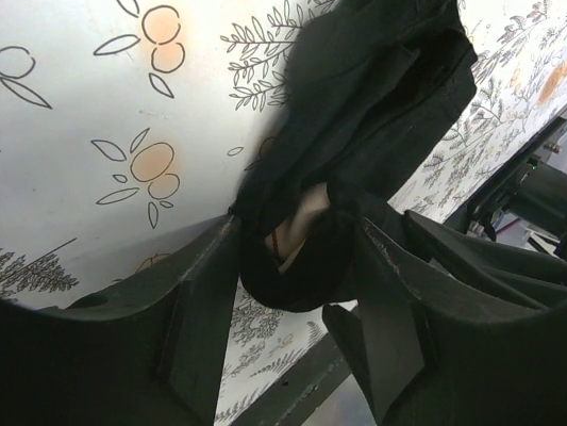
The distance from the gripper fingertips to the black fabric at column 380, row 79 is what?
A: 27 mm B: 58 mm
B

